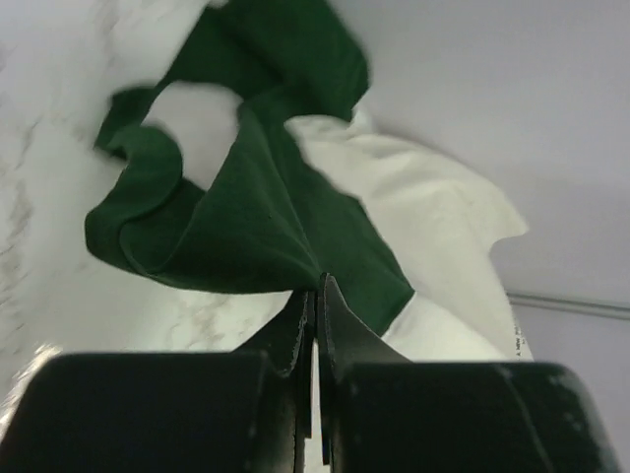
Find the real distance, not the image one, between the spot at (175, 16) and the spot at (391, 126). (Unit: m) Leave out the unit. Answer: 0.311
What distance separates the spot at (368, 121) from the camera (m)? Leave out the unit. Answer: 0.528
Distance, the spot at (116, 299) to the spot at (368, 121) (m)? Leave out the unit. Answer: 0.384
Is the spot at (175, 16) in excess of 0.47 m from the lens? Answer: No
